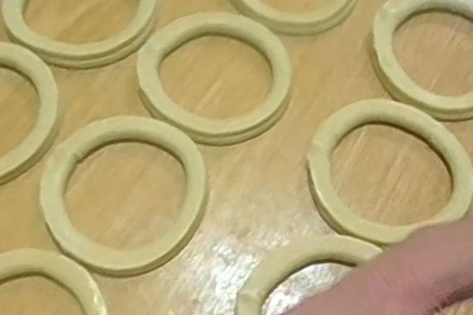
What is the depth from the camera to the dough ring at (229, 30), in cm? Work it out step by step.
Edge pixels: (136, 76), (291, 76)
True span parallel to the image plane ≈ 14.9 cm
Span in pixels = 291 - 136 = 155 px
Focal length ≈ 640 px
Distance from the camera = focal length × true span / span in pixels = 640 × 14.9 / 155 = 61.5 cm
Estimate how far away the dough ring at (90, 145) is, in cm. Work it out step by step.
Edge pixels: (39, 195), (207, 195)
True span parallel to the image plane ≈ 14.5 cm
Span in pixels = 207 - 39 = 168 px
Distance from the camera = focal length × true span / span in pixels = 640 × 14.5 / 168 = 55.2 cm
